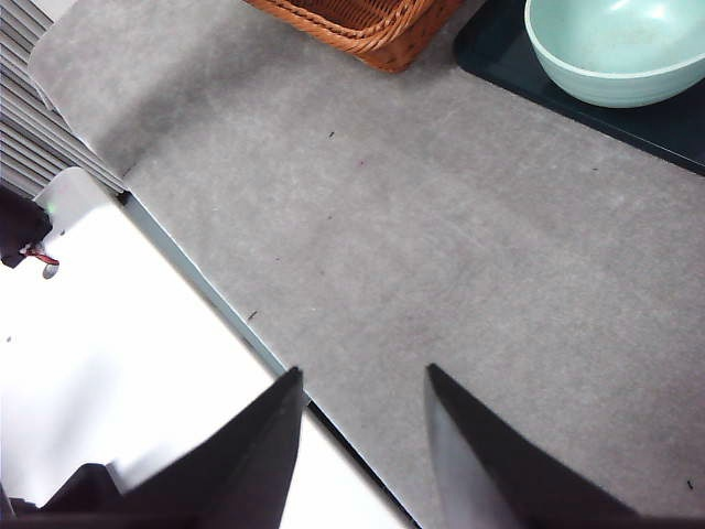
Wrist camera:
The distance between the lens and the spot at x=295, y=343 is 0.337 m.
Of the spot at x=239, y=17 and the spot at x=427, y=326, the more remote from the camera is the spot at x=239, y=17.
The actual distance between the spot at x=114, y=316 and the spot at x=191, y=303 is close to 0.073 m.
